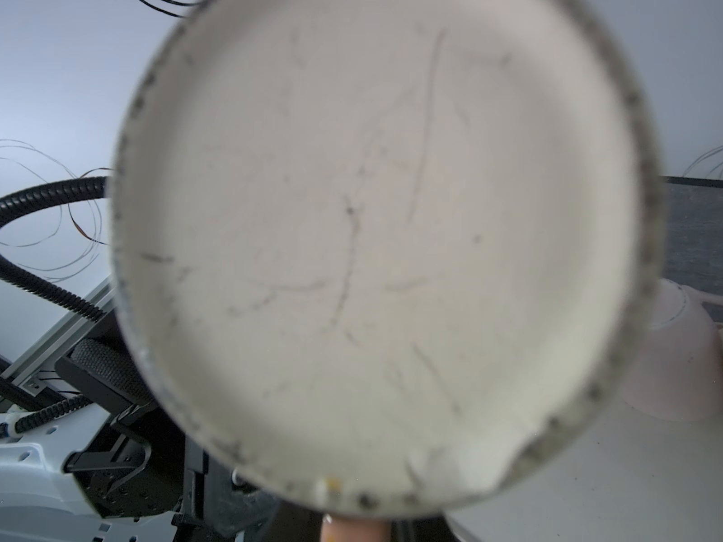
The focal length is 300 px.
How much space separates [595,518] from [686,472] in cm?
7.7

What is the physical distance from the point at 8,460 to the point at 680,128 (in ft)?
2.57

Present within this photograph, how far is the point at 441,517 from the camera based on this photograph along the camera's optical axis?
6.1 cm

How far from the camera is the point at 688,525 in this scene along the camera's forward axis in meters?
0.23

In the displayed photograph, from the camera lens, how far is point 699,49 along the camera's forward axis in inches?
14.50

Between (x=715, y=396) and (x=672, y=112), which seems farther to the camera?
(x=672, y=112)

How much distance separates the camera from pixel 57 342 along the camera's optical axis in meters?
0.50

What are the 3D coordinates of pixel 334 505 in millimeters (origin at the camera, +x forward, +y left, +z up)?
(63, 6, -45)

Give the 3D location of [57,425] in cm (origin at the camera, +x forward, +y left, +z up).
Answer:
(22.2, 22.7, -10.8)

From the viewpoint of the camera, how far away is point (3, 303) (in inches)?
19.08

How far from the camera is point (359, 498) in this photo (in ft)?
0.20

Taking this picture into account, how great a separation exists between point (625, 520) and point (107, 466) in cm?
38.7

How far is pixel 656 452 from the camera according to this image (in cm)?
26.3

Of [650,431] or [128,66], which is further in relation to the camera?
[128,66]

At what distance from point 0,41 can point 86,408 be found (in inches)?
19.52

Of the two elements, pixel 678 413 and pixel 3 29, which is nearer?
pixel 678 413

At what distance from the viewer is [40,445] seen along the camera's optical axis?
209 millimetres

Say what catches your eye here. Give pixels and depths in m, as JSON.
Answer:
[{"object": "tray", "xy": [612, 479], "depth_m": 0.268}]
